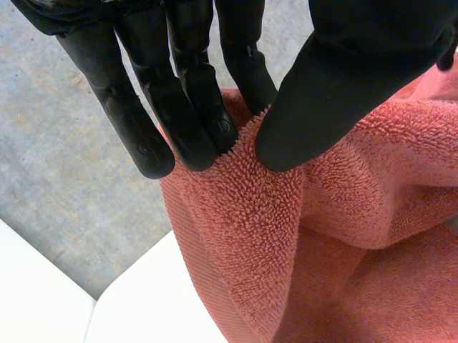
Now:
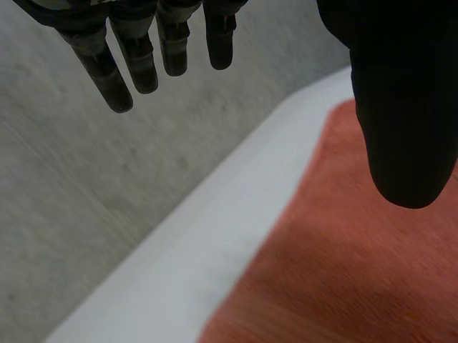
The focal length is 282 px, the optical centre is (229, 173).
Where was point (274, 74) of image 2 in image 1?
out of view
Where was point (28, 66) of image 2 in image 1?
out of view
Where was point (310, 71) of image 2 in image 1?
out of view
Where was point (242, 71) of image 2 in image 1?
out of view
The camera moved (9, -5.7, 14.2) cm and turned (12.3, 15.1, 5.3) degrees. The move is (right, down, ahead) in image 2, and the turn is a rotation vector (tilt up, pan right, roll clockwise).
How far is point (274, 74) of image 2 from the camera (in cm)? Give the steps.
Same point in image 1: out of view, so can't triangulate
Estimated depth: about 90.1 cm
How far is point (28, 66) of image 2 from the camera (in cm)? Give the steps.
Same point in image 1: out of view, so can't triangulate
Estimated depth: about 54.7 cm
